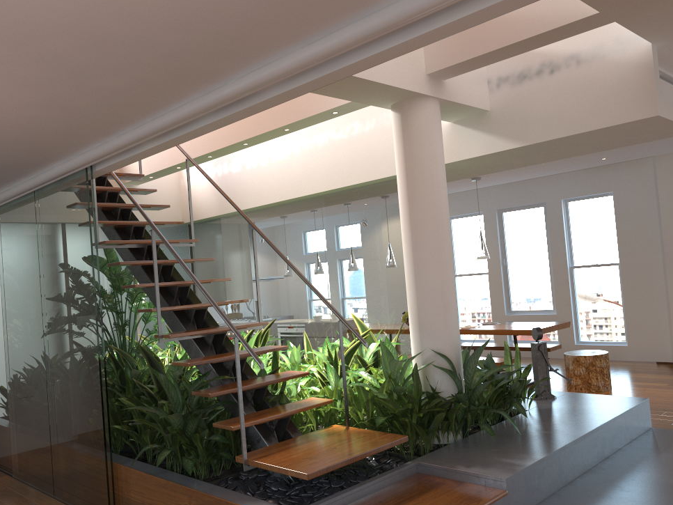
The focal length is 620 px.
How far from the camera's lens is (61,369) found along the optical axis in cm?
436

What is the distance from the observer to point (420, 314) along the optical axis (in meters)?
3.99

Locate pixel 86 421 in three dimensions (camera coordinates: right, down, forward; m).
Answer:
(-1.66, 1.12, 4.09)

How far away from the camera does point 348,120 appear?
5523 mm

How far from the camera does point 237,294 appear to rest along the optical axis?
702 centimetres

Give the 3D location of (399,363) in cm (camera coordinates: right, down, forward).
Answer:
(39, 68, 381)

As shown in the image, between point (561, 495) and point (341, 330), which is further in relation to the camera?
point (341, 330)

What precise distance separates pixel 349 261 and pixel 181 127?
9.08 ft

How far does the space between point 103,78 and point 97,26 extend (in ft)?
1.69

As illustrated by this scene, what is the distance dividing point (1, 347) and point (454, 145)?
167 inches

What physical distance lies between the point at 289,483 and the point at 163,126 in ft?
6.60

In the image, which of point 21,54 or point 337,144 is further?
point 337,144

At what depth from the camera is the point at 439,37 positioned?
2.20m

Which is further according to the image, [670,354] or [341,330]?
[670,354]

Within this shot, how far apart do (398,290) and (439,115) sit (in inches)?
69.7

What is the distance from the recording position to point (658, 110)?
12.2 ft

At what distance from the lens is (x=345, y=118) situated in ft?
18.2

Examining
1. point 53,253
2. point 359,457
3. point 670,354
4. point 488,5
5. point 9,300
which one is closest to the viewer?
point 488,5

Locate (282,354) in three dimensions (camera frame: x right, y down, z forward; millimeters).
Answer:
(-477, 900, 5421)

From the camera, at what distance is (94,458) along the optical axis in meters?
4.02

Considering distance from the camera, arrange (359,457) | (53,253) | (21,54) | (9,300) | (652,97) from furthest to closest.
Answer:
(9,300) > (53,253) > (652,97) > (359,457) > (21,54)

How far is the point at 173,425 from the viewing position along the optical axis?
3.62 meters

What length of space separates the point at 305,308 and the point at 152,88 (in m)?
3.76
